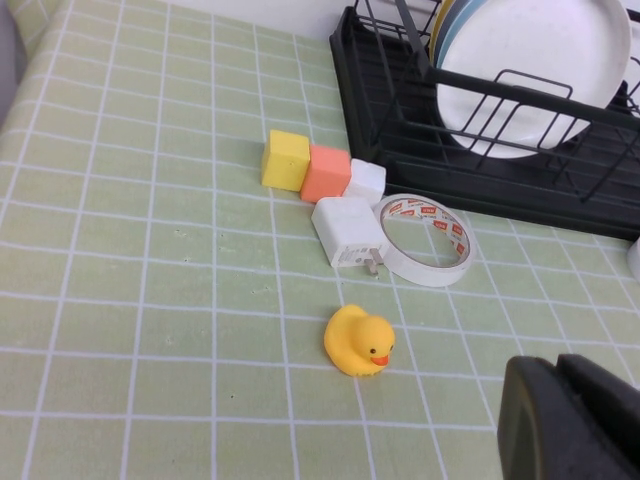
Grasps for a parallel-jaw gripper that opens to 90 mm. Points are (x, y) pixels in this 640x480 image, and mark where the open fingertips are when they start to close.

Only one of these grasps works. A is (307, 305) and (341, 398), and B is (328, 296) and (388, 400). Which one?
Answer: B

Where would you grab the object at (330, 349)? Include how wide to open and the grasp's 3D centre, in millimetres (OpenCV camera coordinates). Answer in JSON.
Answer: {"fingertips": [[316, 312], [394, 383]], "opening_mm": 73, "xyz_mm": [26, 68, 415]}

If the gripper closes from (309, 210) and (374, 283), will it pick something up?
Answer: Yes

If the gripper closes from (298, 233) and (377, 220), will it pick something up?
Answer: Yes

